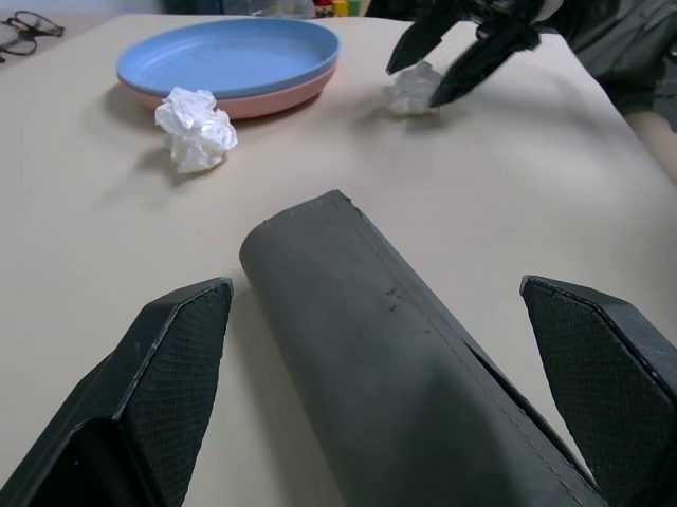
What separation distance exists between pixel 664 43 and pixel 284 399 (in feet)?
3.58

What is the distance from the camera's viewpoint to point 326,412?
0.12 metres

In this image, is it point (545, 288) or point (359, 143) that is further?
point (359, 143)

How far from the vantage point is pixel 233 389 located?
0.15 metres

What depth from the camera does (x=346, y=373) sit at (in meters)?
0.12

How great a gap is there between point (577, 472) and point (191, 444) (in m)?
0.09

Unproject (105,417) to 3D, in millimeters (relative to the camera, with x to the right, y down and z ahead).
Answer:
(-31, 22, 55)

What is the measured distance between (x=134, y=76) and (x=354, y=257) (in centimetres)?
30.9

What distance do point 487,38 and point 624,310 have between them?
27.9 cm

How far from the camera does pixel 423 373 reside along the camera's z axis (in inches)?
4.68

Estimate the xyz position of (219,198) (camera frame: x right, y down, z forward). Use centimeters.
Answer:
(-7.1, -3.4, 25.2)

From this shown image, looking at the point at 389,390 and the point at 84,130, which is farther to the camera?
the point at 84,130

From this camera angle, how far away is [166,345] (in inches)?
2.67

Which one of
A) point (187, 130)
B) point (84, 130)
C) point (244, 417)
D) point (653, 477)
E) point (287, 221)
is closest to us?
point (653, 477)

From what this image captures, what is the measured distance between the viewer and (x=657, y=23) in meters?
0.82

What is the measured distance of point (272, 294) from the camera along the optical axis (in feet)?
0.52

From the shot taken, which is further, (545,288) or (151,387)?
(545,288)

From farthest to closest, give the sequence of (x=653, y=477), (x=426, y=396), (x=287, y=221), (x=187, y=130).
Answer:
(x=187, y=130)
(x=287, y=221)
(x=426, y=396)
(x=653, y=477)

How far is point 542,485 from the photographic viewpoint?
0.311ft

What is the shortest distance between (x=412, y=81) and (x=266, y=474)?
0.969 ft

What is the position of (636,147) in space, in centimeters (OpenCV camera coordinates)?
(21.7, -7.8, 29.7)

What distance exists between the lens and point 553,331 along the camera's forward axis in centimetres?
8.7

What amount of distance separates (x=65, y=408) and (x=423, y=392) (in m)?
0.09
